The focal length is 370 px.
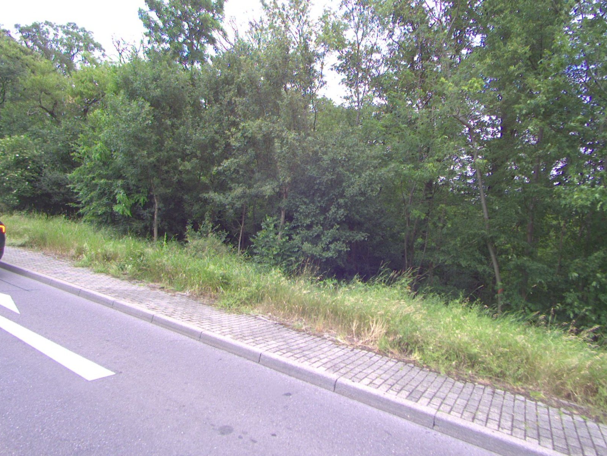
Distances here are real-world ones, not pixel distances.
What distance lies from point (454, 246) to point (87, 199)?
49.0 feet

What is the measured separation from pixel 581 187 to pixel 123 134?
14.3 meters

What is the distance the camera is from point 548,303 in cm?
1056

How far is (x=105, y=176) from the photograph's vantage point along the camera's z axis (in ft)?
52.6

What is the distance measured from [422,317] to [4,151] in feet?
75.8

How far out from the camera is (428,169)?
10.5m

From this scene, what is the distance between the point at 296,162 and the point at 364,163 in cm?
206

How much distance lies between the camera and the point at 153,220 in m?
16.4

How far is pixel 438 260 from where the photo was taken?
14614 mm

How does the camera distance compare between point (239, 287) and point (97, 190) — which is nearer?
point (239, 287)

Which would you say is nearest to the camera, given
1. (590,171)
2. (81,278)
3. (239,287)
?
(239,287)

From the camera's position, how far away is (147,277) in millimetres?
8066

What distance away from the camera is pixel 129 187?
638 inches

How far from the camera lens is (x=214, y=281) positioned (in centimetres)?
698

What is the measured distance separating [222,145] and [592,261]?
12061mm

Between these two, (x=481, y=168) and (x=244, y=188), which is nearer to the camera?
(x=481, y=168)

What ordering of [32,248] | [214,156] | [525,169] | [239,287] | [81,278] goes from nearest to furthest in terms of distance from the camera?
1. [239,287]
2. [81,278]
3. [525,169]
4. [32,248]
5. [214,156]

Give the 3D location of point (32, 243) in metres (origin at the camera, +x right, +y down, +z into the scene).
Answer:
(-7.82, 0.42, 10.92)

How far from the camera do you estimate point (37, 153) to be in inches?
771

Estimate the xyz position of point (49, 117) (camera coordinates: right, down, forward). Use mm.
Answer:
(-15773, -6570, 23673)

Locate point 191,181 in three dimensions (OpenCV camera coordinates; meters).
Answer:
(-4.47, -1.78, 15.05)

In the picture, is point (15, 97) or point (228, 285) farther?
point (15, 97)

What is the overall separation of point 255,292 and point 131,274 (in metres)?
3.24
